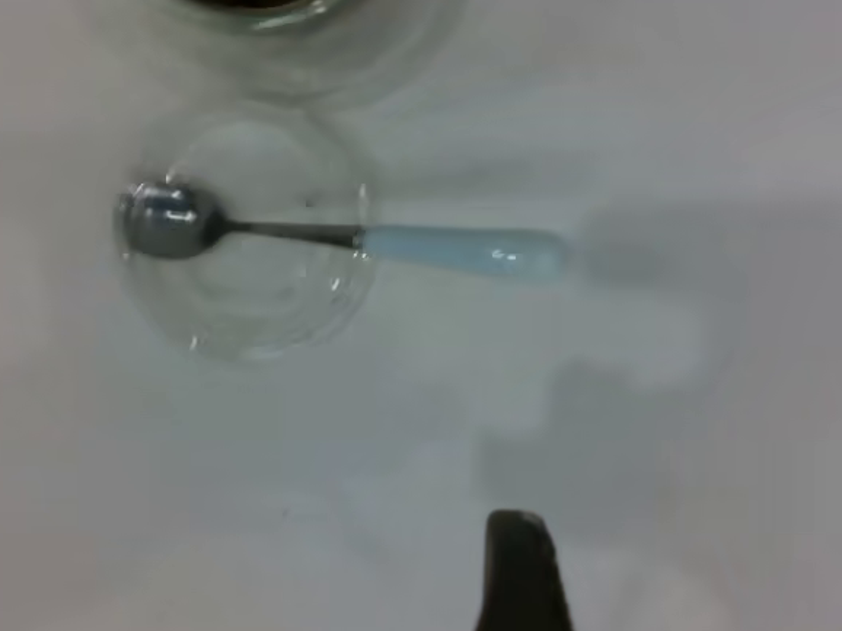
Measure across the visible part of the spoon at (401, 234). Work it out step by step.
Actual span ≈ 15.6 cm
Opposite edges: (116, 217), (566, 245)
Span in pixels = √((566 − 116)² + (245 − 217)²) = 451 px
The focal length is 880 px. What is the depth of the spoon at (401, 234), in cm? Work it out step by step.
Depth = focal length × actual span ÷ span in pixels = 880 × 15.6 ÷ 451 = 30.4 cm
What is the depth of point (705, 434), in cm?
28.5
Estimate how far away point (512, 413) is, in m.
0.295
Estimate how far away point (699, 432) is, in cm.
28.5
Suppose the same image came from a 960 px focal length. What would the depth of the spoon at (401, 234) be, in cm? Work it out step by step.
Depth = focal length × actual span ÷ span in pixels = 960 × 15.6 ÷ 451 = 33.2 cm
